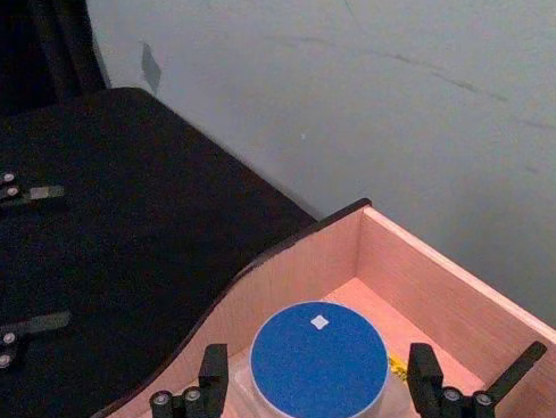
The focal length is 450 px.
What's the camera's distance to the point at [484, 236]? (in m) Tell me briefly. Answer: Roughly 0.299 meters.
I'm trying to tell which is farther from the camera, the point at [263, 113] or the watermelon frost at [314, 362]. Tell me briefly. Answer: The point at [263, 113] sits farther back.
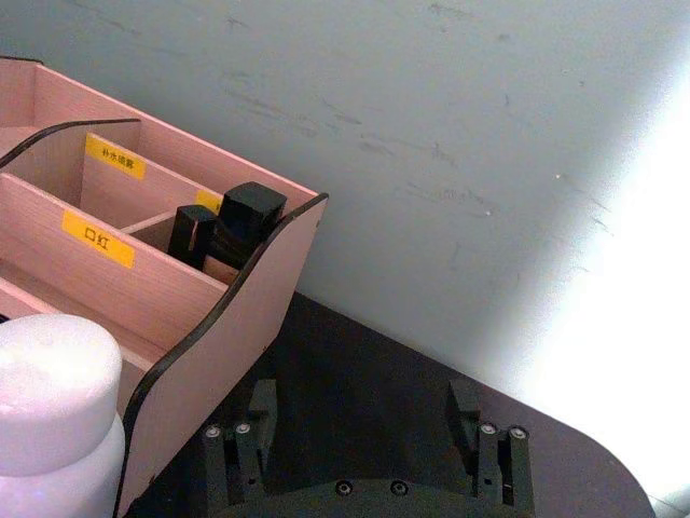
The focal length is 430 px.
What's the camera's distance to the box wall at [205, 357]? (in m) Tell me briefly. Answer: Roughly 0.220 meters.
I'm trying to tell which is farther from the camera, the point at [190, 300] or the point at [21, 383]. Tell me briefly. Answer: The point at [190, 300] sits farther back.
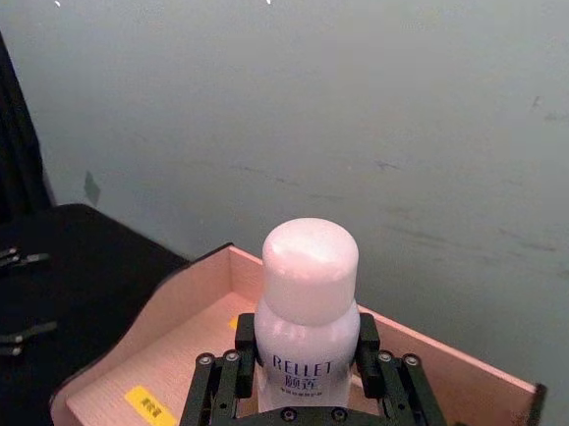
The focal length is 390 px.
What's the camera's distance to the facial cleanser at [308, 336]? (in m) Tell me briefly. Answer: Roughly 0.135 meters.
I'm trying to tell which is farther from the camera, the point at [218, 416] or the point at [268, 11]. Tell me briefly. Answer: The point at [268, 11] sits farther back.
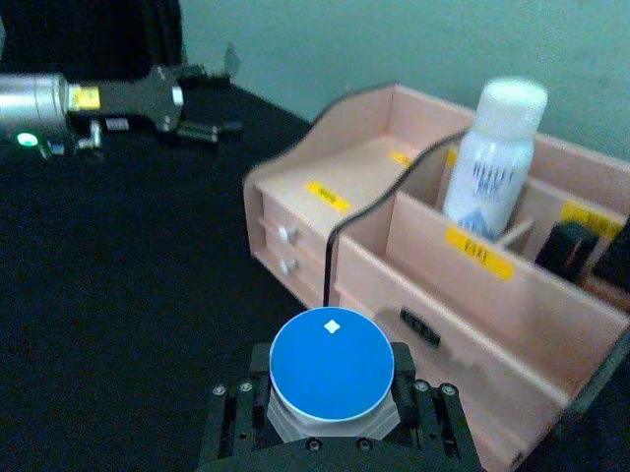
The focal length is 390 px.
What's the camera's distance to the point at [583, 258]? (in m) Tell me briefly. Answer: Roughly 0.231 meters.
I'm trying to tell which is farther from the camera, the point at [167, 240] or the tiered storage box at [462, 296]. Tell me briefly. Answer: The point at [167, 240] sits farther back.
